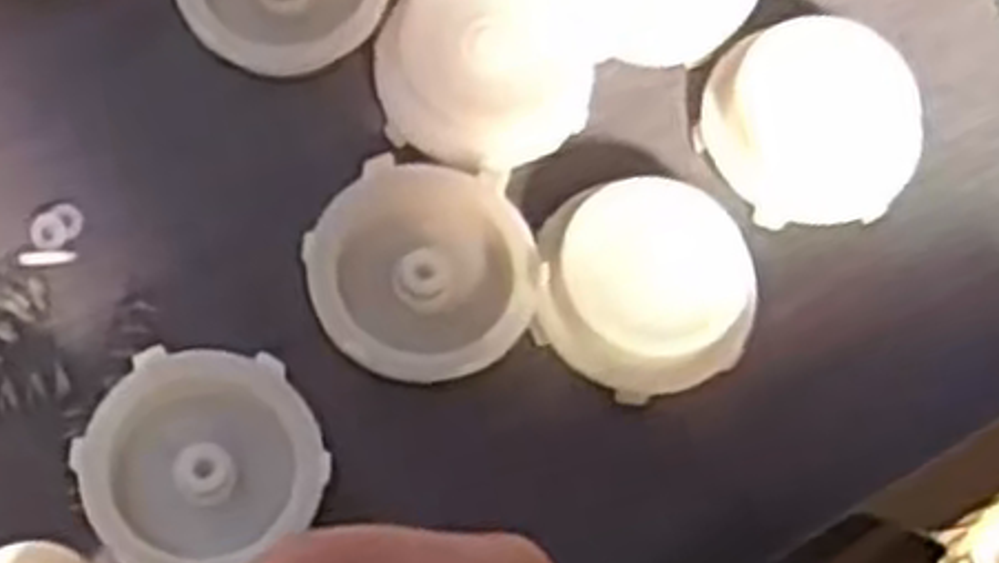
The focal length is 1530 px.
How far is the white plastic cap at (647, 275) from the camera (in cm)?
36.7
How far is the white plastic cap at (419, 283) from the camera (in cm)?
36.6
